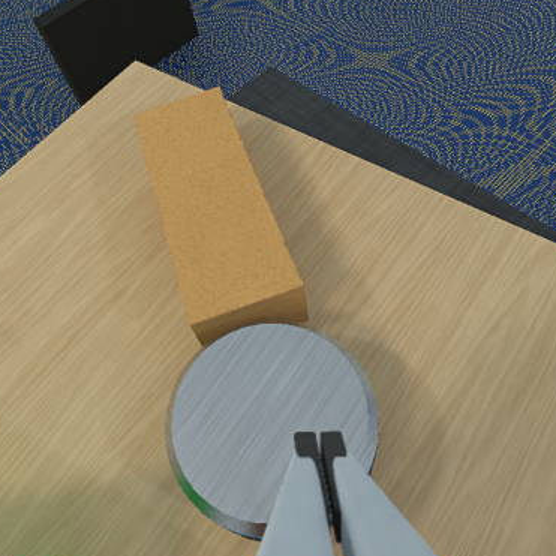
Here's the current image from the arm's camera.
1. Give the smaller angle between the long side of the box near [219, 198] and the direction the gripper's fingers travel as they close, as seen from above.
About 73 degrees.
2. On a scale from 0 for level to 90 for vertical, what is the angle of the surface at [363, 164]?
About 5 degrees.
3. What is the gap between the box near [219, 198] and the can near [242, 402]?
About 0.4 centimeters.
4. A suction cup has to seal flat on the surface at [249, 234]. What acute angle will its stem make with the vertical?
About 0 degrees.
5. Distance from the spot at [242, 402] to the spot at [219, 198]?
About 10.3 centimeters.
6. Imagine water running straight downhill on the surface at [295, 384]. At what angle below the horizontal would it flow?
About 0 degrees.
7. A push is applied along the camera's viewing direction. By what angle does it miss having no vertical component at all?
About 60 degrees.
